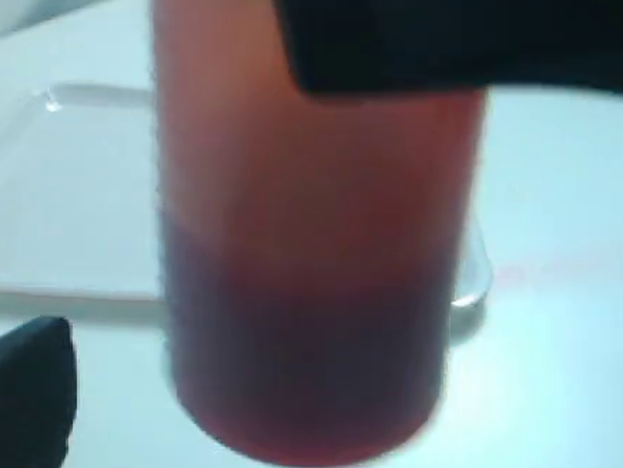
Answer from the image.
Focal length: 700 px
Operator: What's the camera depth reading for the spot at (600, 191) (meters)?
Robot: 0.405
Operator: What's the depth of the spot at (42, 430) in this frame (meters)?
Robot: 0.101
Operator: Does the spot at (502, 431) or the spot at (89, 130) sit farther from the camera?
Robot: spot at (89, 130)
Operator: Depth of the spot at (127, 209) from the viewer (meters)?
Robot: 0.366
